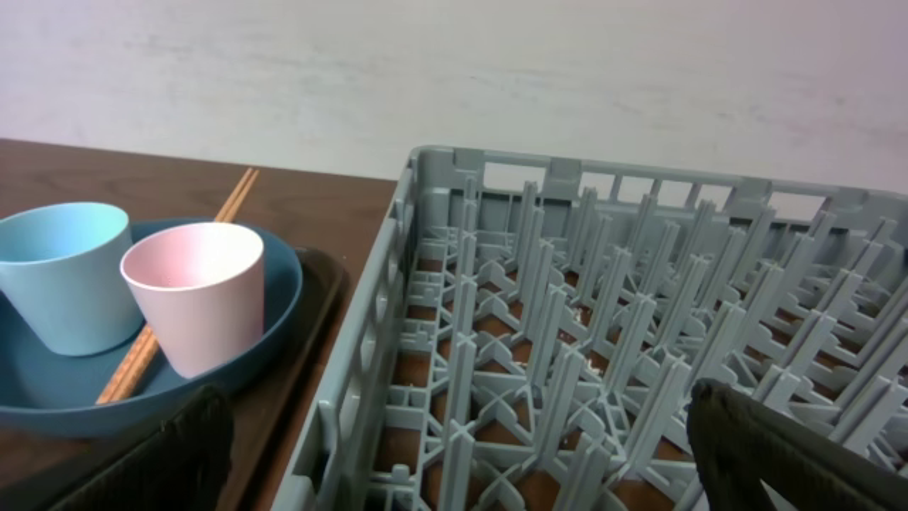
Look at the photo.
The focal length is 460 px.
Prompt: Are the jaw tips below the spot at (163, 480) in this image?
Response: No

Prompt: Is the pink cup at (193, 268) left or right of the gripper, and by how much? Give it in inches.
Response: left: 6.7

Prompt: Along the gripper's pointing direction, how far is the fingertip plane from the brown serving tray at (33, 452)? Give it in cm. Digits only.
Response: 11.0

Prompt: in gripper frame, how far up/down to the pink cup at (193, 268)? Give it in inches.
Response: down: 2.5

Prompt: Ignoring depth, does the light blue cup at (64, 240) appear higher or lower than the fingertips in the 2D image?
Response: Higher

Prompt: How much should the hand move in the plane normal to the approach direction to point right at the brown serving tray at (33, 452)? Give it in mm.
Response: left: 230 and down: 133

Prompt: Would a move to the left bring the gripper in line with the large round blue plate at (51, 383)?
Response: Yes

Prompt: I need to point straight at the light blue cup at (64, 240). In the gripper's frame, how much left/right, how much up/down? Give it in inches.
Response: left: 10.2 and down: 1.8

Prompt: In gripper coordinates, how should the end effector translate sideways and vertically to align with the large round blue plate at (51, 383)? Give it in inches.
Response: left: 9.9 and down: 4.8

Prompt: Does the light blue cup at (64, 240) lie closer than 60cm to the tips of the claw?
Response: Yes

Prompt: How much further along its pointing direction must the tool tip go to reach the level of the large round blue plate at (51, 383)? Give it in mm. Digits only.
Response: 153

